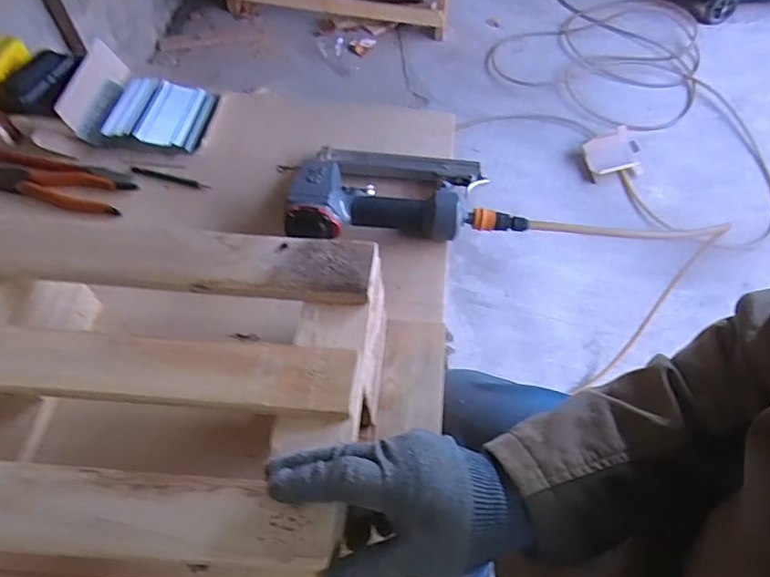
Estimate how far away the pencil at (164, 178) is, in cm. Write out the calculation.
Opposite edges: (130, 168), (208, 187)
Actual size across the view ≈ 9.8 cm
Apparent size = √((208 - 130)² + (187 - 168)²) = 80 px
Focal length ≈ 530 px
Distance from the camera = focal length × actual size / apparent size = 530 × 9.8 / 80 = 64.9 cm
